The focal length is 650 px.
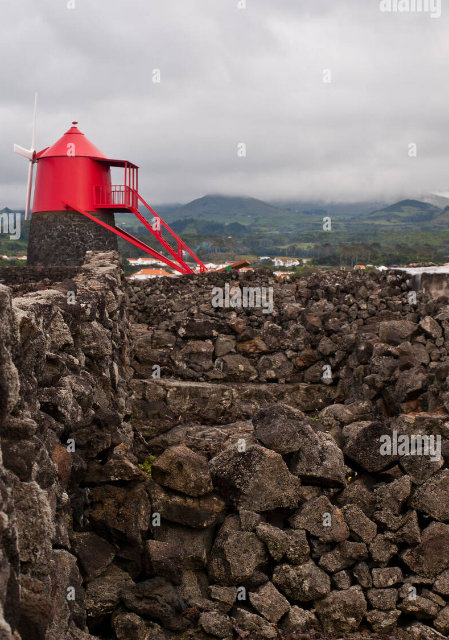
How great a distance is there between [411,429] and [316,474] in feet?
4.64

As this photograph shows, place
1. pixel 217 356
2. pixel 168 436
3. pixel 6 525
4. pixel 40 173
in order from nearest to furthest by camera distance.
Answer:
pixel 6 525 < pixel 168 436 < pixel 217 356 < pixel 40 173

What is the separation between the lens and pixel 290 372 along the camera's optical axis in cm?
1647

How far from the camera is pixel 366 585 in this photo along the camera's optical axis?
20.6ft

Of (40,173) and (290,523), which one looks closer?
(290,523)

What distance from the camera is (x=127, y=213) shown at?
20.9m

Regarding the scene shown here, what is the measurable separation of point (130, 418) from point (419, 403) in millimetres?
4955

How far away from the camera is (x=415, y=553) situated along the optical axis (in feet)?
20.7

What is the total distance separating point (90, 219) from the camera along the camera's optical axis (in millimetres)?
20147

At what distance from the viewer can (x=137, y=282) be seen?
2066 cm

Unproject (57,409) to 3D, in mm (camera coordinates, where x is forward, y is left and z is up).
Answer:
(5281, 1342, -720)

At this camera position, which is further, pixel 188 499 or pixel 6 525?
pixel 188 499

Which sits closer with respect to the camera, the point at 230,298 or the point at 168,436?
the point at 168,436

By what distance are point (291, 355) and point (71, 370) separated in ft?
35.0

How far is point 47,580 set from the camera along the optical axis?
12.5 feet

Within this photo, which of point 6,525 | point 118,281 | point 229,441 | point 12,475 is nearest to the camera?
point 6,525

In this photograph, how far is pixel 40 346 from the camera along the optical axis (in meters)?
4.67

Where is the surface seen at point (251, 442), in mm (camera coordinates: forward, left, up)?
(7207, -297, -1357)

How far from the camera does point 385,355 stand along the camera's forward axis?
12.1 metres

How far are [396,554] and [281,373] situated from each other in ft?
32.8

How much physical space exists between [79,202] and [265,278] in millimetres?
6125

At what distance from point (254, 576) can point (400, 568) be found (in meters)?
1.49

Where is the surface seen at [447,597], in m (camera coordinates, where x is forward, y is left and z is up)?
(6.25, -2.16, -2.69)
